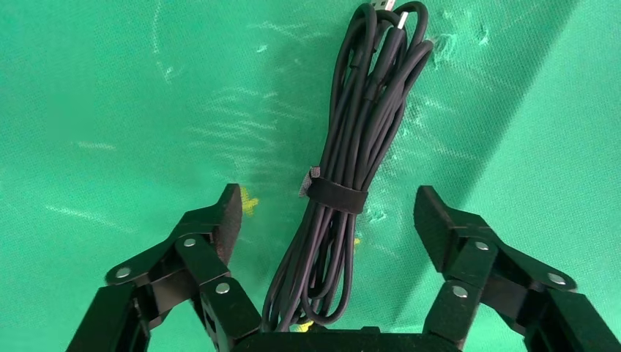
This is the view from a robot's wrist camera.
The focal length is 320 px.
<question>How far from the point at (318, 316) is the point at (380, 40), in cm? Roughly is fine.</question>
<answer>14</answer>
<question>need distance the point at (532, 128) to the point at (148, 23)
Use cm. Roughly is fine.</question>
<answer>21</answer>
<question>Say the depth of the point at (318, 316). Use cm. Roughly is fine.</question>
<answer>17</answer>
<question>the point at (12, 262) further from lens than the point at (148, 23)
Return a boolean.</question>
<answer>true</answer>
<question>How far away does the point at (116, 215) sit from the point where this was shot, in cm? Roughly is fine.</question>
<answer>18</answer>
